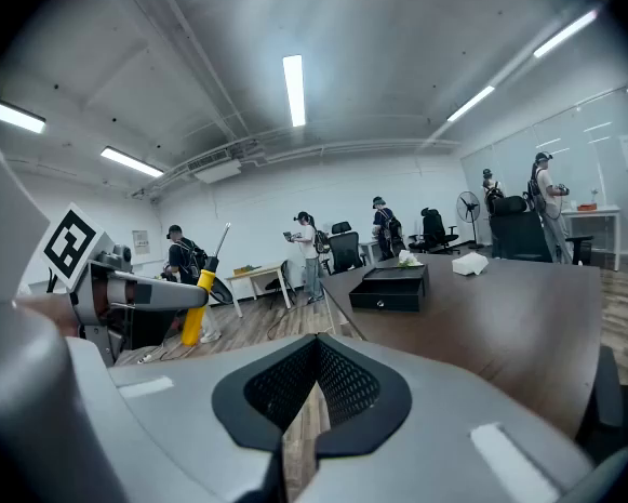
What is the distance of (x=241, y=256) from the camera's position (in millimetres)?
3368

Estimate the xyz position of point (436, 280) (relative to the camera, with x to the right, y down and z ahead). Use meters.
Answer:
(0.501, 0.118, 0.570)

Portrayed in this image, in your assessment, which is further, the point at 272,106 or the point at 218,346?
the point at 272,106

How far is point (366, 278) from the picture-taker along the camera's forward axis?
644 mm

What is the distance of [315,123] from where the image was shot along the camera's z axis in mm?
2733

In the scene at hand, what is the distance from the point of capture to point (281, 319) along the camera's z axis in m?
2.22

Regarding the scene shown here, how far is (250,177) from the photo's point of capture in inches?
132.17

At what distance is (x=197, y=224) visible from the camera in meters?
3.38

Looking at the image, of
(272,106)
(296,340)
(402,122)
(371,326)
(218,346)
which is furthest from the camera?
(402,122)

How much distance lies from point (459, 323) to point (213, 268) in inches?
20.09

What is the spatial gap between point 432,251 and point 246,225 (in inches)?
161.76

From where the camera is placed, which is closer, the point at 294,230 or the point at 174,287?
the point at 174,287

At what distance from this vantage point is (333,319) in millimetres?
1084

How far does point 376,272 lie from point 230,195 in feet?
12.08

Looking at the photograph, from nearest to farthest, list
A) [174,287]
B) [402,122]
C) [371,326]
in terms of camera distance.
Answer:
[174,287] < [371,326] < [402,122]

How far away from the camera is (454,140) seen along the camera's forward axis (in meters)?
2.87

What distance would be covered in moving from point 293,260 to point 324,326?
1.79 metres

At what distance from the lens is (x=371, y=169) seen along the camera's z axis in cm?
335.2

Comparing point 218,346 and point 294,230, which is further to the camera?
point 294,230

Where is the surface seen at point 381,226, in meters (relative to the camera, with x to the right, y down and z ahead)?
(1.146, -0.432, 2.663)

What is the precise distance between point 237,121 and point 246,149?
668 millimetres

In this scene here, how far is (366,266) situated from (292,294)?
233.9 cm

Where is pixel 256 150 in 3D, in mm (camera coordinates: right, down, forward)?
(-1167, -2037, 2943)
